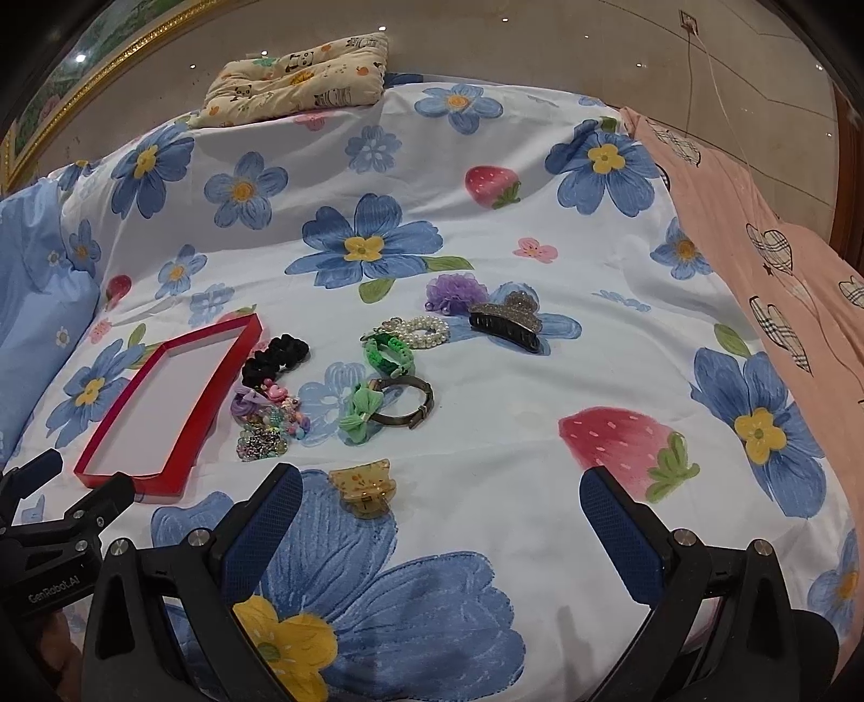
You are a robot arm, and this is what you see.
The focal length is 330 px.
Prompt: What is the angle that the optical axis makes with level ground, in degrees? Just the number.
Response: 35

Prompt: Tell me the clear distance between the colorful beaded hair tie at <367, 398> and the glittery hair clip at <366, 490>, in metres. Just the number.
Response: 0.050

